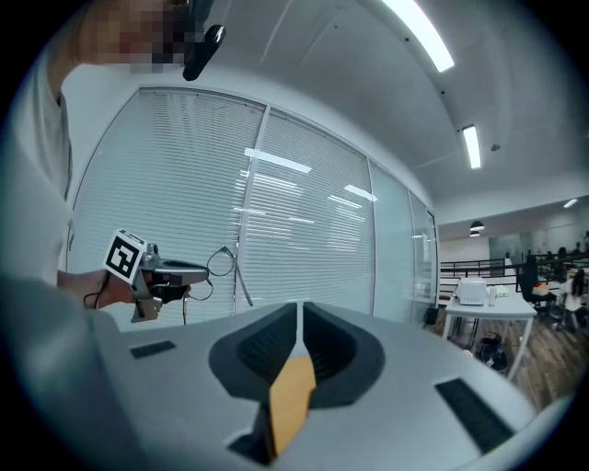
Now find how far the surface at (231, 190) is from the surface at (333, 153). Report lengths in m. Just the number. 0.919
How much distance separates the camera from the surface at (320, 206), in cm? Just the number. 94.2
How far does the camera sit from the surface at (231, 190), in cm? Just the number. 68.0
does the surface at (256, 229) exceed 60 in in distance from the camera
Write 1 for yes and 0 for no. 0
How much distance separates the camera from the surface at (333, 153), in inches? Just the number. 43.3
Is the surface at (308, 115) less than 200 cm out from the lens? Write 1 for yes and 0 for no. 1
